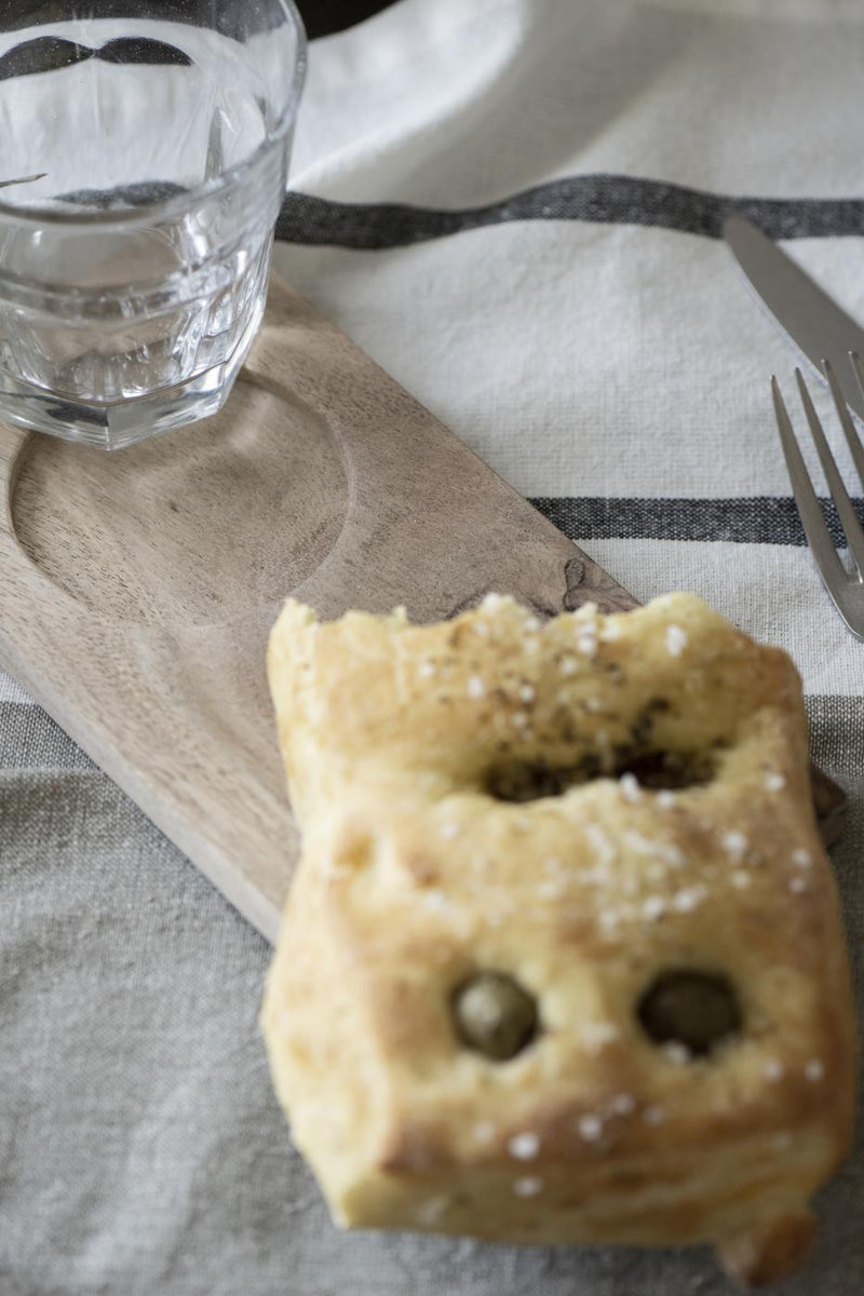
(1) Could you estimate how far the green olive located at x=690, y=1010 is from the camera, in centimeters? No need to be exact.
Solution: 32cm
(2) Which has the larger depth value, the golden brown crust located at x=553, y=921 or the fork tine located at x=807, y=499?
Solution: the fork tine
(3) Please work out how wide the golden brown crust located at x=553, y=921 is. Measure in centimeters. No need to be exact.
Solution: 9cm
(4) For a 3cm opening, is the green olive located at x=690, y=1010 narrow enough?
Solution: yes
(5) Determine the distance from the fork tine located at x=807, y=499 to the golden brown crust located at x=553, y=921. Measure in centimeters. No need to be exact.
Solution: 16cm
